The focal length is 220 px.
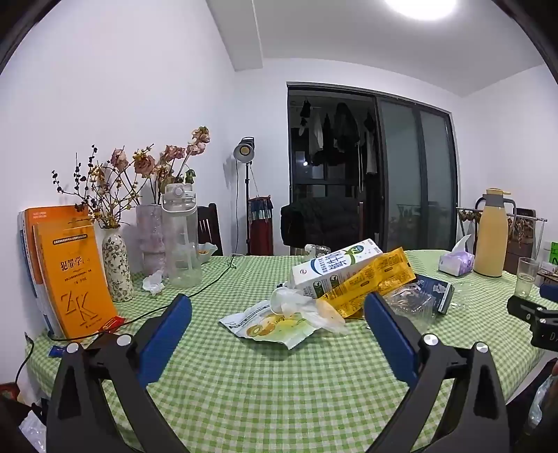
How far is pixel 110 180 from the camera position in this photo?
17.43 inches

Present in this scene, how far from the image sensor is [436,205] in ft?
7.064

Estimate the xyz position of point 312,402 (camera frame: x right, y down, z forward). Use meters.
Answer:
(0.043, 0.200, 0.196)

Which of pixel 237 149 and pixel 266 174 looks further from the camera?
pixel 266 174

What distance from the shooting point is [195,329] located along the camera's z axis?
0.353 m

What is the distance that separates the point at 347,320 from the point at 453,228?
288.8 cm

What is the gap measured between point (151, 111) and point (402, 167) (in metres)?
2.470

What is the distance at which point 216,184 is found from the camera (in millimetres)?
1624

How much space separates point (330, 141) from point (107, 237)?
10.804ft

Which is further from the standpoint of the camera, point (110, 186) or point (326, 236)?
point (326, 236)

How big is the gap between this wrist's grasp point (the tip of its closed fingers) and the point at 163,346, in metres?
0.076

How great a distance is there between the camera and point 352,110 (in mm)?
2764

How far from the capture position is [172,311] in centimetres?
9.2

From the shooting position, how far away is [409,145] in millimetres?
2053

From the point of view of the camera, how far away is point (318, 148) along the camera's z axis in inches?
119.37

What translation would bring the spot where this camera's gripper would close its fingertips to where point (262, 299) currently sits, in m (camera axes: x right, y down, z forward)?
(-0.034, 0.119, 0.366)

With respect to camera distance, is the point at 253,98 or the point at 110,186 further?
the point at 253,98

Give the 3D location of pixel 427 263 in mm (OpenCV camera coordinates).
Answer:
(583, 112, 678)

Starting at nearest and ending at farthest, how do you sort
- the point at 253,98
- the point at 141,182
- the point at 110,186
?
1. the point at 110,186
2. the point at 141,182
3. the point at 253,98

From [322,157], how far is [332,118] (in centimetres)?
73.9

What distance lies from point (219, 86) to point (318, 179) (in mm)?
2550

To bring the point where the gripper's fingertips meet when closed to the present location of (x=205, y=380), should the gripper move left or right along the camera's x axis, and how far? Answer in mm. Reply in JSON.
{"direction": "left", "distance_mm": 95}

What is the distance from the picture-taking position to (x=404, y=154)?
2075 mm

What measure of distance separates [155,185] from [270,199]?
128.9 centimetres

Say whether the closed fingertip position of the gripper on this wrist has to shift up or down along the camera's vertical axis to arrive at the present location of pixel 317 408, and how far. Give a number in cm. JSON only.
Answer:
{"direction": "down", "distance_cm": 16.7}

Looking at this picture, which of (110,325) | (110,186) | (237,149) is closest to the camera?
(110,325)

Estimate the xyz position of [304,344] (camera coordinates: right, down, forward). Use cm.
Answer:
(4.5, 18.0, 32.1)
